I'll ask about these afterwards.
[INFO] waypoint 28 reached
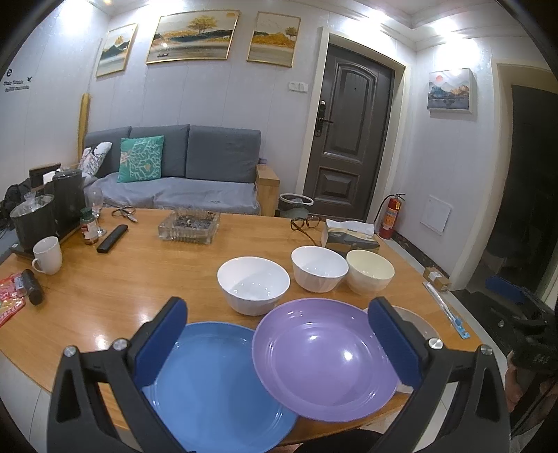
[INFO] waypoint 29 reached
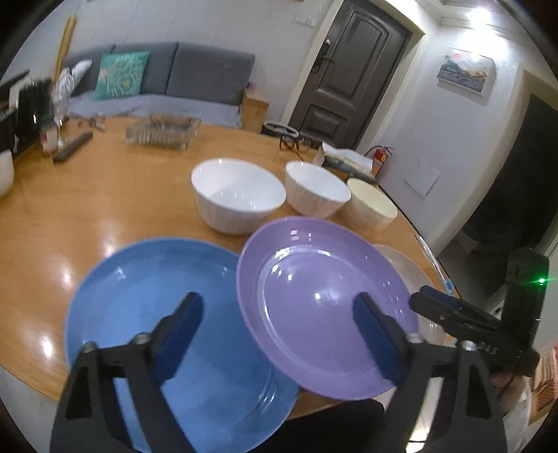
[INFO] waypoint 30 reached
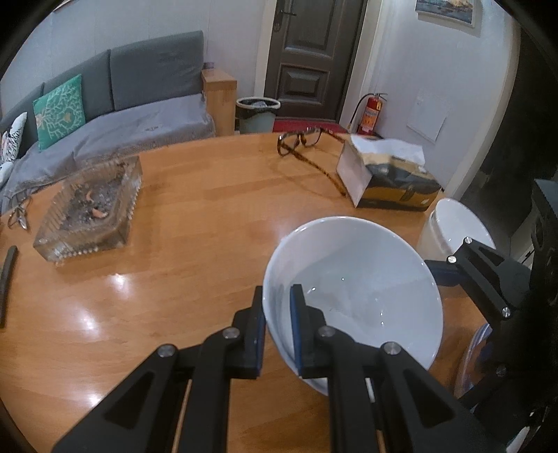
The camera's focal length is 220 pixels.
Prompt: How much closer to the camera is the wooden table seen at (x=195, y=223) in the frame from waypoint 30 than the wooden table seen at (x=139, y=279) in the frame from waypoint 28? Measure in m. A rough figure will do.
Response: 0.12

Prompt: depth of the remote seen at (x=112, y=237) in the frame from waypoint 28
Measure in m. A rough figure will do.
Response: 0.44

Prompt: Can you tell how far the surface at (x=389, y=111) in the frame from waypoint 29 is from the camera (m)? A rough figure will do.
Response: 1.67

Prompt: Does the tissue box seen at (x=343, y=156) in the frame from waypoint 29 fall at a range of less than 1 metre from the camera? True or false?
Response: true

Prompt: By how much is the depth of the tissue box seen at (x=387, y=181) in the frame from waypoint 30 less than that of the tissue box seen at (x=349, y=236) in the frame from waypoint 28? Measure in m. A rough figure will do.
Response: 0.31

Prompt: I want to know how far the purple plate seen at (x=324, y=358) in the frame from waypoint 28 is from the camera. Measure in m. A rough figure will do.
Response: 0.25

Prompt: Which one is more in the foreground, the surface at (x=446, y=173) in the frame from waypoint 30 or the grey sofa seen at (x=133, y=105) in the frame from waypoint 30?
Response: grey sofa seen at (x=133, y=105) in the frame from waypoint 30

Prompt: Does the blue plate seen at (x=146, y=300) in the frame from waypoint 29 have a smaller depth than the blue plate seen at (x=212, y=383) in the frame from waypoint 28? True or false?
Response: true

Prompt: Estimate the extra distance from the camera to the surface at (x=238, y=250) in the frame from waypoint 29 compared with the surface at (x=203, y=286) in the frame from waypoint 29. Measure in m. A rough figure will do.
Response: 0.06

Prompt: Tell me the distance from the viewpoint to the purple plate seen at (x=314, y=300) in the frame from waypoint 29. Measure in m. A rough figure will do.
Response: 0.20

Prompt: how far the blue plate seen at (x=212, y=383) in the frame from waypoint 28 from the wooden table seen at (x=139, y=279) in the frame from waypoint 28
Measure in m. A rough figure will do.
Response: 0.26

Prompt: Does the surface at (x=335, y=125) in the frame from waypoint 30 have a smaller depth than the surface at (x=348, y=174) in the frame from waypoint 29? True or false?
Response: false

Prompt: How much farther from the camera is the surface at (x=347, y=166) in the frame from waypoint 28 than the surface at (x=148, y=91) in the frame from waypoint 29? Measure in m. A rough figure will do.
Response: 1.02

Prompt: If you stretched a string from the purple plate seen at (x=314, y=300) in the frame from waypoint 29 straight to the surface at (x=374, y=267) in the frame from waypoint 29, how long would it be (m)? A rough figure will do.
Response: 0.10

